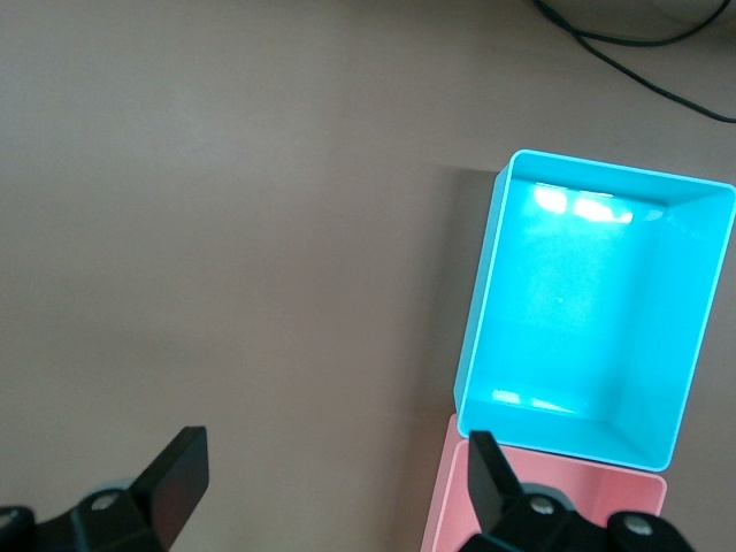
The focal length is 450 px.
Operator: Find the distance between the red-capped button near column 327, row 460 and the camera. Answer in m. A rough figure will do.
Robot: red-capped button not visible
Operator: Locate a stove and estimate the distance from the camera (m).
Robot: stove not found
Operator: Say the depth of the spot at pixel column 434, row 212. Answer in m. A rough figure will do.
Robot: 0.57
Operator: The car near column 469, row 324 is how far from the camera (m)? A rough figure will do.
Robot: not in this picture
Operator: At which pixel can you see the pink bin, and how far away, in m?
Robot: column 584, row 485, 0.60 m
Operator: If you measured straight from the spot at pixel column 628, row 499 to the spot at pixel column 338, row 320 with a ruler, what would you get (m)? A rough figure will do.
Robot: 0.43
